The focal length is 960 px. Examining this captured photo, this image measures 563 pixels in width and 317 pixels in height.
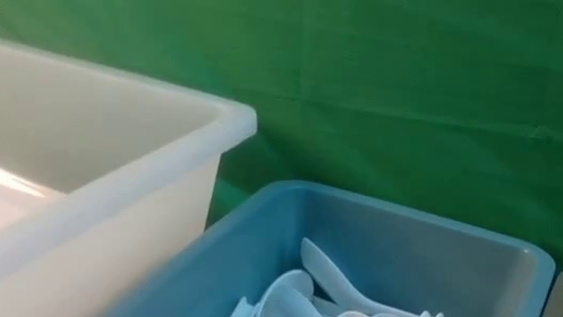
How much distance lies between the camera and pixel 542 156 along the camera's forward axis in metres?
0.679

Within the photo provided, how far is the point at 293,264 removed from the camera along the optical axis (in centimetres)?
74.2

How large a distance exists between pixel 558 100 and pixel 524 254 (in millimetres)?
112

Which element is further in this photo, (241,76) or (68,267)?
(241,76)

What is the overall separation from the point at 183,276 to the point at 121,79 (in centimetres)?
22.9

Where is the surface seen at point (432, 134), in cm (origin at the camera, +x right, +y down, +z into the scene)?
(11.2, -1.8, 71.3)

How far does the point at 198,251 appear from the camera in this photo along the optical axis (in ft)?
2.057

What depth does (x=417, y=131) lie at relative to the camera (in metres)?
0.717

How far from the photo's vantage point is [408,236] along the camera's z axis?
28.40 inches

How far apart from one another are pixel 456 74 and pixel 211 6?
8.02 inches

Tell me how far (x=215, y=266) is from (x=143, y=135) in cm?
17.8

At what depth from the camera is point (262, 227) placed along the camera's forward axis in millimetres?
697

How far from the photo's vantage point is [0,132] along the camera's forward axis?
853 millimetres

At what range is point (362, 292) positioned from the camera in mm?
749

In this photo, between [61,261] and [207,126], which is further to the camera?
[207,126]

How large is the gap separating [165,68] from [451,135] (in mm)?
248

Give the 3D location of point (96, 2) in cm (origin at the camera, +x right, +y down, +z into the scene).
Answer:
(-15.2, -12.8, 81.6)

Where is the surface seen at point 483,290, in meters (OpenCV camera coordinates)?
(0.150, 0.098, 0.702)

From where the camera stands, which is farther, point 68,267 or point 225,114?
point 225,114

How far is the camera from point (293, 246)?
74.3 centimetres

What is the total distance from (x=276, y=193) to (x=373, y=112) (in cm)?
9.6
